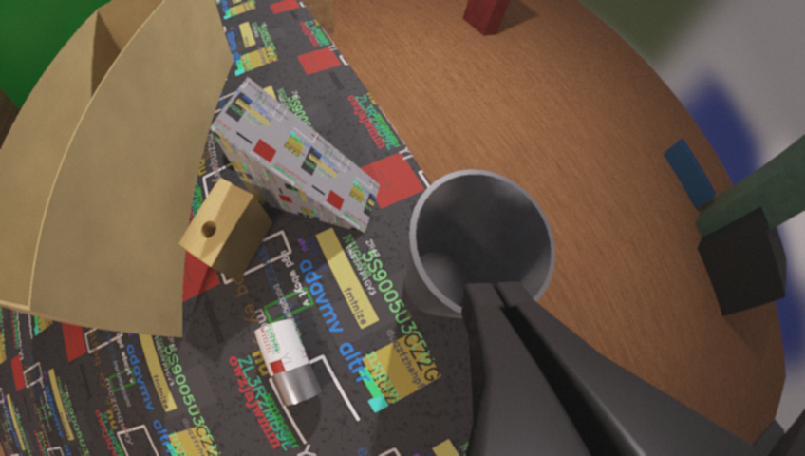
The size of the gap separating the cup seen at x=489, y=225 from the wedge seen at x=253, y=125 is 48 mm.
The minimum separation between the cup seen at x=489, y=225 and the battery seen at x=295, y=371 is 93 mm.
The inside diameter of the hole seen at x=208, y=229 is 14 mm.
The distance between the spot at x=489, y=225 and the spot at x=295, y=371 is 173 mm.
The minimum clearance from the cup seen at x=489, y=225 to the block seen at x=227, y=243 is 123 mm.
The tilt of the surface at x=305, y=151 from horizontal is 45 degrees.
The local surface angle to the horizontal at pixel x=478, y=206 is 83 degrees.
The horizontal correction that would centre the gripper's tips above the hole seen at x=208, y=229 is 175 mm.
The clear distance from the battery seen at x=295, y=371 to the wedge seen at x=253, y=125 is 91 mm.
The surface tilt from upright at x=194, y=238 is 90 degrees.
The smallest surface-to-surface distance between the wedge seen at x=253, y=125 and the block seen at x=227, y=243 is 10 mm.
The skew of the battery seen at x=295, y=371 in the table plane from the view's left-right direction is 66 degrees.
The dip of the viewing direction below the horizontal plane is 67 degrees.
